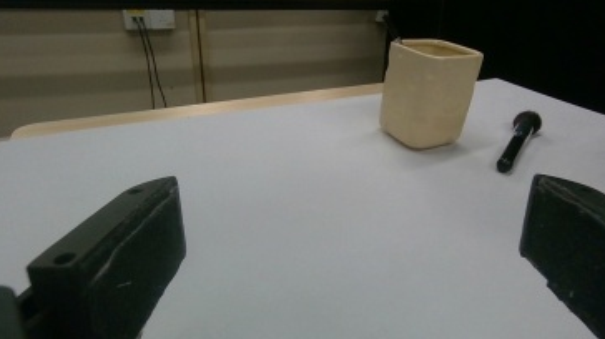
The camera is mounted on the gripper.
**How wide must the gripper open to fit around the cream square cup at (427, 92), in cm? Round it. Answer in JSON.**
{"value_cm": 10}

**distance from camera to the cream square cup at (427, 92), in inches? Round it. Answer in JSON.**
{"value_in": 15}

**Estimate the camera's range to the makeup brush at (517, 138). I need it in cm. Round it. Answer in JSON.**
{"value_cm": 43}

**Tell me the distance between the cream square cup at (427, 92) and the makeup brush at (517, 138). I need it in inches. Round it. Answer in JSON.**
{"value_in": 6}

